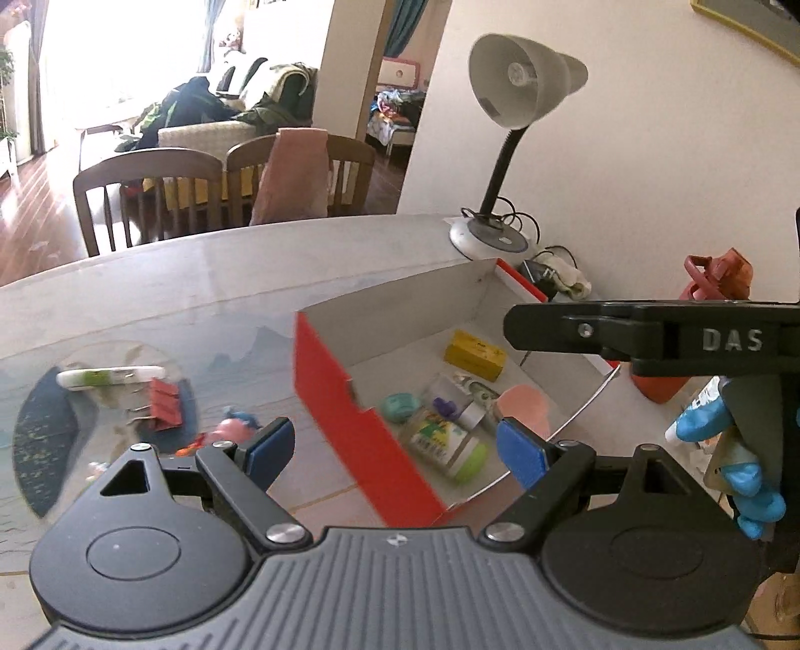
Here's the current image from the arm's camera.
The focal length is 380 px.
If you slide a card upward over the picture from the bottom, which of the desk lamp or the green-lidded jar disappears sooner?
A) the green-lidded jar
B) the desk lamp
A)
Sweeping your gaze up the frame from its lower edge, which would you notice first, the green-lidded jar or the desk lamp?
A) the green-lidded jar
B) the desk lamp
A)
